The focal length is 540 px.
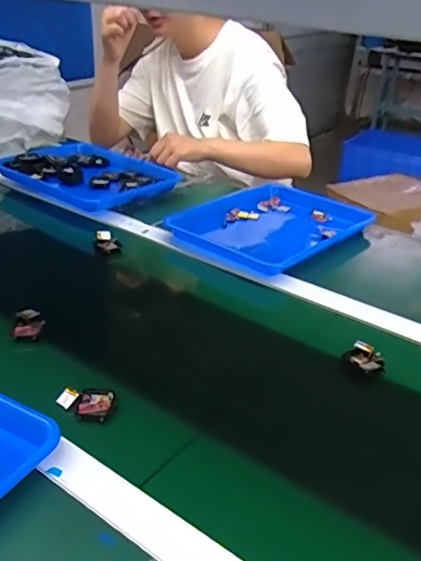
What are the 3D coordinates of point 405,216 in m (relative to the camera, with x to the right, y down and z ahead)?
(0.764, -0.243, 2.168)

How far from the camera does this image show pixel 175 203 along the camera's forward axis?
1.083m

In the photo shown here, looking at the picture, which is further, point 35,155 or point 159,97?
point 159,97

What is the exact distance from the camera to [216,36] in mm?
1199

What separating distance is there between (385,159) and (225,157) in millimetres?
1759

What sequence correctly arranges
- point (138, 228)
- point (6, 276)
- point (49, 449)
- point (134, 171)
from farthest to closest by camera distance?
point (6, 276)
point (134, 171)
point (138, 228)
point (49, 449)

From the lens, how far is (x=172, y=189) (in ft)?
3.475

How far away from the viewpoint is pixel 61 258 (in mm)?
1878

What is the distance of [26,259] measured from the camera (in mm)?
1804

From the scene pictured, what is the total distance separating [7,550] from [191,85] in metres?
1.077

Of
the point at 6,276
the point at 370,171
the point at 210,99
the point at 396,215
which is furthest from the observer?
the point at 370,171

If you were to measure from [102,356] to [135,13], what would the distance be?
1270 mm

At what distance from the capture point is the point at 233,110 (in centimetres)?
118.3

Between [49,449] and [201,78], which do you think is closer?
[49,449]

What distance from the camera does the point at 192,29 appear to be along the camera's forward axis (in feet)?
4.025

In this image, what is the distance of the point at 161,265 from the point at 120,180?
1.196 ft

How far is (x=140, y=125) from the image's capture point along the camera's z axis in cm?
133.3

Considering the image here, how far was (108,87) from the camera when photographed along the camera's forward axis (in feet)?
3.882

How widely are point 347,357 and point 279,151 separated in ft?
1.993

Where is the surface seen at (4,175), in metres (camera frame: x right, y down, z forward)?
(-0.404, -0.202, 1.093)

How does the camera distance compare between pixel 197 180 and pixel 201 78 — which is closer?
pixel 197 180

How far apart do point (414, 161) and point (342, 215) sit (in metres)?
1.861

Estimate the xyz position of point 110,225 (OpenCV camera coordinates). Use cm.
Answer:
(-16.9, -9.1, 93.2)
